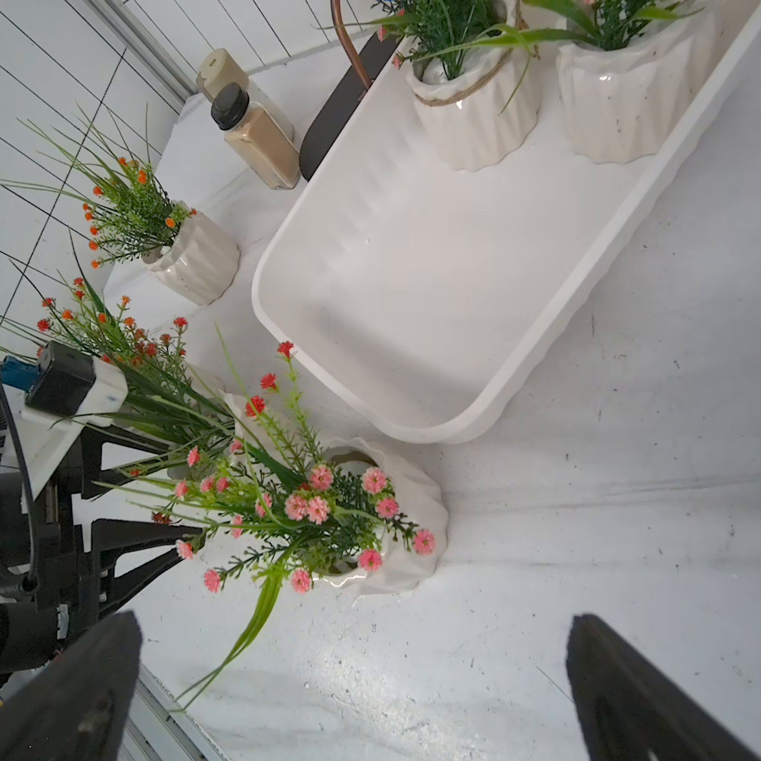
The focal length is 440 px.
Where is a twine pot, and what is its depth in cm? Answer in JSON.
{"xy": [479, 131], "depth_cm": 34.6}
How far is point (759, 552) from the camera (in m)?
0.219
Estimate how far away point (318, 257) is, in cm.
41.9
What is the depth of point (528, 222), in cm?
34.3
